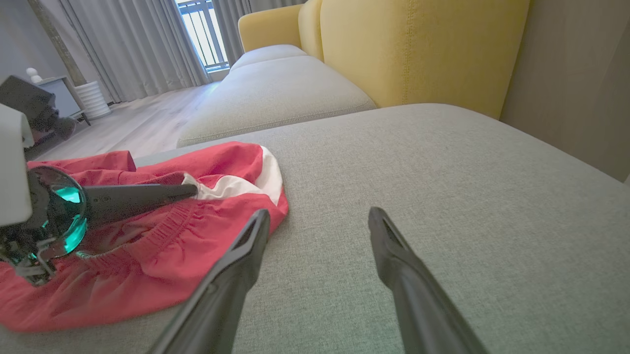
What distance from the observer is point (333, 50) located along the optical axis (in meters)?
1.162

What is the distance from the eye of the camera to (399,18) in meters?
0.518

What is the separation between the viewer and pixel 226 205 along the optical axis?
0.216m

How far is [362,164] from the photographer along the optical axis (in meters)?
0.288

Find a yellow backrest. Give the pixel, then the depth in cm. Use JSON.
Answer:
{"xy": [418, 49], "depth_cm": 52.8}

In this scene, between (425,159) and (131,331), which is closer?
(131,331)

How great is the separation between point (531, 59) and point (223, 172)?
2.378 feet

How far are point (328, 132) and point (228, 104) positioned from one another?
1.467 ft

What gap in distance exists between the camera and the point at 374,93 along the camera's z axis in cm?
70.7

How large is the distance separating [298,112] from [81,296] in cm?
54.7

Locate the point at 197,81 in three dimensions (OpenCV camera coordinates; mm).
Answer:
(-1646, -1611, 3363)

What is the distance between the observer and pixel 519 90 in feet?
1.929

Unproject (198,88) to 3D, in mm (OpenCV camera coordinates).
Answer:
(-1530, -1419, 3156)

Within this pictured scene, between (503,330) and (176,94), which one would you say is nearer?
(503,330)

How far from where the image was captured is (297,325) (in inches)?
6.32

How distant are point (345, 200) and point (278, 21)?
2.761 metres

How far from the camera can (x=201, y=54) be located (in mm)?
3293
